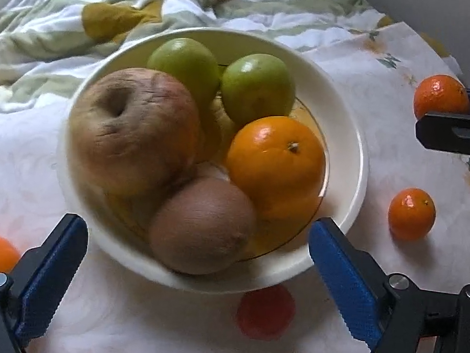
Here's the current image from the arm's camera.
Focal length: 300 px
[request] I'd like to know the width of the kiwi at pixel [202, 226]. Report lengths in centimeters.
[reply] 5 centimeters
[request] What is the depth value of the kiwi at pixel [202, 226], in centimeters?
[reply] 12 centimeters
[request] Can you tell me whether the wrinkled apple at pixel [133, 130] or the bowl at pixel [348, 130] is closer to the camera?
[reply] the wrinkled apple
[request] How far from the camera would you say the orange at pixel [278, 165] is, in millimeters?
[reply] 147 millimeters
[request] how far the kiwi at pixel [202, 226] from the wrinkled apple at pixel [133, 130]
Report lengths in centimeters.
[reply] 5 centimeters
